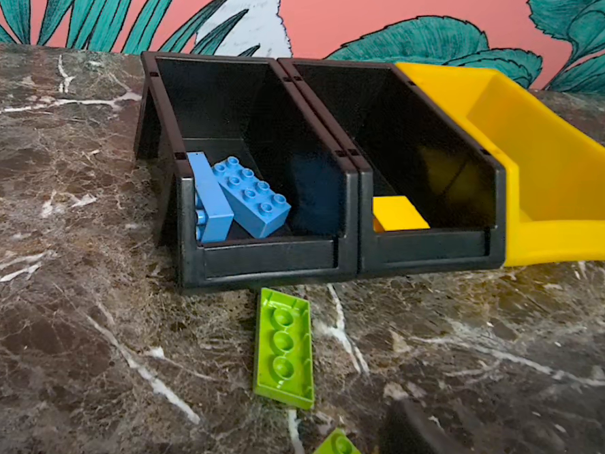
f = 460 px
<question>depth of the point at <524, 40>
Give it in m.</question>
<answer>0.739</answer>
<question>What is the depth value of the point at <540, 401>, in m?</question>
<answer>0.362</answer>
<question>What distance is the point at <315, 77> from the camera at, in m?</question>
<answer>0.423</answer>
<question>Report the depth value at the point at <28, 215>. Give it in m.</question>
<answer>0.290</answer>
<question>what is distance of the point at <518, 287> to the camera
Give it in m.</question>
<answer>0.434</answer>
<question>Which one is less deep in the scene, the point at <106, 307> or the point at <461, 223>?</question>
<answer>point at <106, 307></answer>
